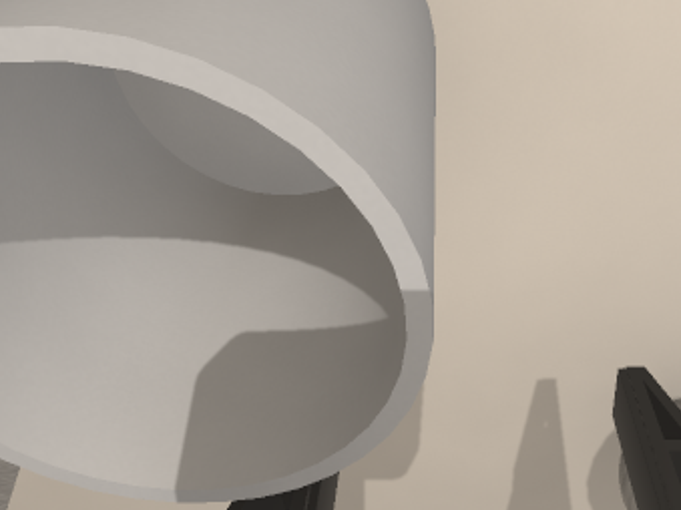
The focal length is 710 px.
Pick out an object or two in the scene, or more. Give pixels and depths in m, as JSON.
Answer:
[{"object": "mug", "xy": [133, 201], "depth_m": 0.140}]

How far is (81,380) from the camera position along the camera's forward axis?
110mm

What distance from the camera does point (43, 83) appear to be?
0.396 feet

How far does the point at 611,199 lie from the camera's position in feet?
0.509

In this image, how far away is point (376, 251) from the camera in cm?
12.2

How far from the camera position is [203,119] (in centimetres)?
15.1

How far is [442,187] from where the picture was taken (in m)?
0.158

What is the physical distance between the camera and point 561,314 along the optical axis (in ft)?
0.580

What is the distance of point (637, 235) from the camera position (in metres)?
0.160
